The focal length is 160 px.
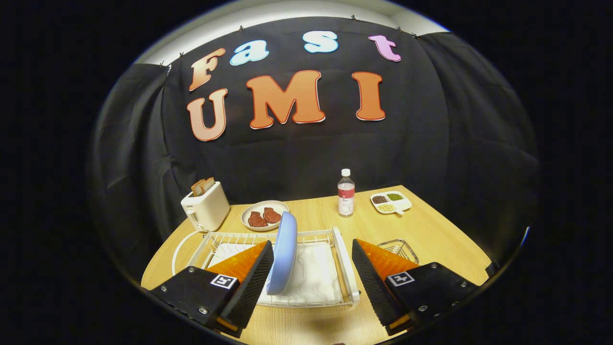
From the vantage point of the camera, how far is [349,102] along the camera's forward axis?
64.4 centimetres

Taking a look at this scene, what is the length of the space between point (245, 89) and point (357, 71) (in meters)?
0.561

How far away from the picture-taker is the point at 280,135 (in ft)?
2.327

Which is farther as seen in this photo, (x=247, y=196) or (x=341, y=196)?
(x=247, y=196)

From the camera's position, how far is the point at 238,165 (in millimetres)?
770

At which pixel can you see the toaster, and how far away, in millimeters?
[207,207], 487 millimeters

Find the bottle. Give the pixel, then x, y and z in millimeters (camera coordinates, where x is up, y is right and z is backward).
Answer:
[346, 193], at (-58, 123, -525)

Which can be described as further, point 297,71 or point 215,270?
point 297,71

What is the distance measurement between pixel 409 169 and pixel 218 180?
110.9 cm

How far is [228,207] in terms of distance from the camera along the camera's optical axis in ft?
2.182

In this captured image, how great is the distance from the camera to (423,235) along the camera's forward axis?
0.380 metres

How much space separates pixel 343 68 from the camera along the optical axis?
1.853ft

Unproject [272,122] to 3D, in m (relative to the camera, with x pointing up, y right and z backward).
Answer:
(0.302, -0.179, -0.679)

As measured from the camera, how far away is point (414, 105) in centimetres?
62.6

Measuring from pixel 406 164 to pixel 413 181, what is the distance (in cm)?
13.5

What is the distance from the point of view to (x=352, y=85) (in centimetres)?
60.5

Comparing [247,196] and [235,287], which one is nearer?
[235,287]

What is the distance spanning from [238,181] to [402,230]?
2.690 ft

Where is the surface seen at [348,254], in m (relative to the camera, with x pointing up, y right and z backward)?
(-0.238, 0.106, -0.378)
